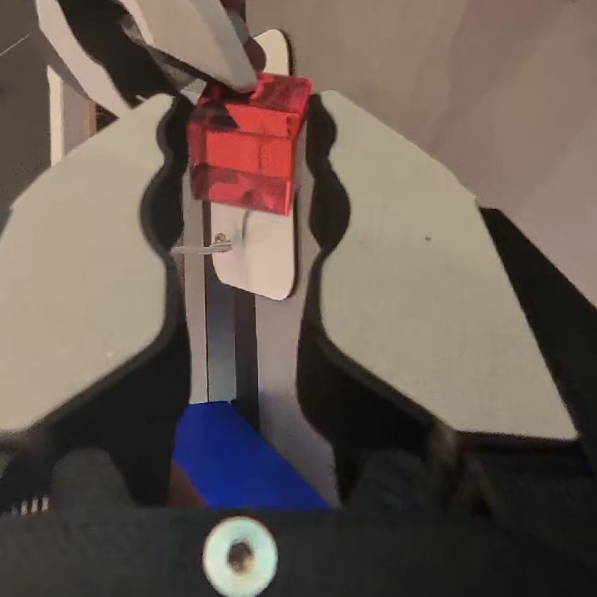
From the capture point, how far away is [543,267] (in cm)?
8.7

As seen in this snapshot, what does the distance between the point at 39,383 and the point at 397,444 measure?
0.041 metres

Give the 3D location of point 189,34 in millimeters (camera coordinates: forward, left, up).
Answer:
(125, 26, 61)

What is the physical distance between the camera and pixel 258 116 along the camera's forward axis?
0.404 feet

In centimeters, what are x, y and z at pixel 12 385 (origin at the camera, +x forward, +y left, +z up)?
(6.8, 3.3, -0.9)

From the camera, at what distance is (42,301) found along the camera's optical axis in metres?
0.077

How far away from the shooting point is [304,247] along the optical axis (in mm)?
469

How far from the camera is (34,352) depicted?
0.071 m

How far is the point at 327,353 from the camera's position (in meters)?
0.075

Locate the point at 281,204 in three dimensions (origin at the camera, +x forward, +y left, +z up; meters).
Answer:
(0.134, 0.005, 0.023)

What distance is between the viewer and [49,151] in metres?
0.411

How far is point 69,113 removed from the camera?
0.395 metres

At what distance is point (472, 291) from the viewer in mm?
83
